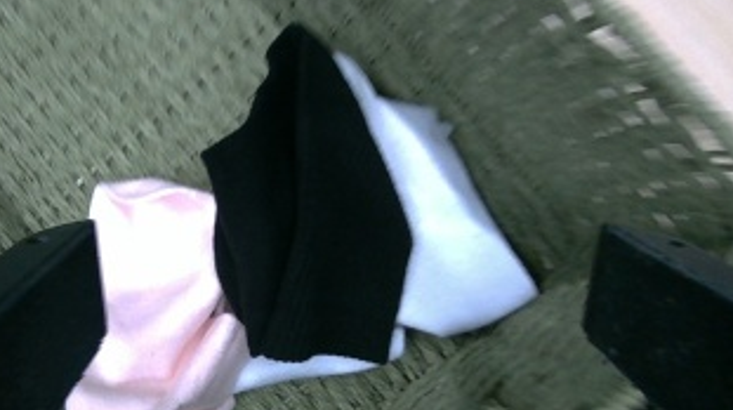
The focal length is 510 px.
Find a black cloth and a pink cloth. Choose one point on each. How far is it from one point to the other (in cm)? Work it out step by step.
Black cloth: at (312, 248), depth ≈ 19.0 cm
Pink cloth: at (152, 397), depth ≈ 21.1 cm
Offset in the image plane ≈ 9.1 cm
Depth offset = 21.1 - 19.0 = 2.1 cm
Straight-line distance = √(offset in the image plane² + depth offset²) = √(9.1² + 2.1²) = 9.3 cm
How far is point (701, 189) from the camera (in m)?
0.151
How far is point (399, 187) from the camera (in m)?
0.232
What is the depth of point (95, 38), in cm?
27.1
